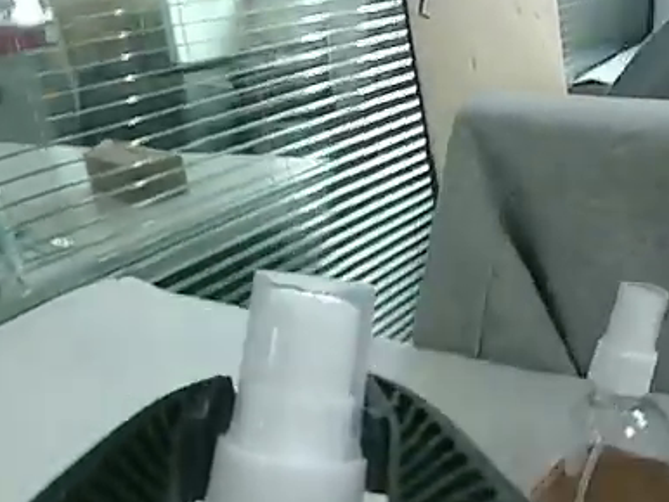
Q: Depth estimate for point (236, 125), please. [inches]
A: Depth: 40.8 inches.
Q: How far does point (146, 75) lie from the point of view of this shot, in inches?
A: Depth: 36.3 inches.
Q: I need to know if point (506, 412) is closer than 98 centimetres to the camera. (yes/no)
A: Yes
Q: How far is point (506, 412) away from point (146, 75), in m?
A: They're about 0.621 metres apart.
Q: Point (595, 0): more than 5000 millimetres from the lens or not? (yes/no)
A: No
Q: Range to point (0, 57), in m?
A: Close to 0.780 metres.
